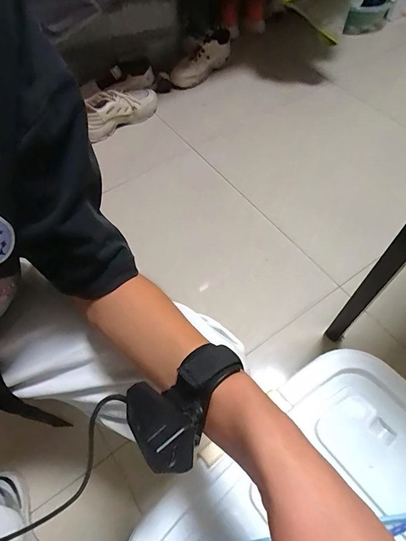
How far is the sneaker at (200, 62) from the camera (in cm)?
125.7
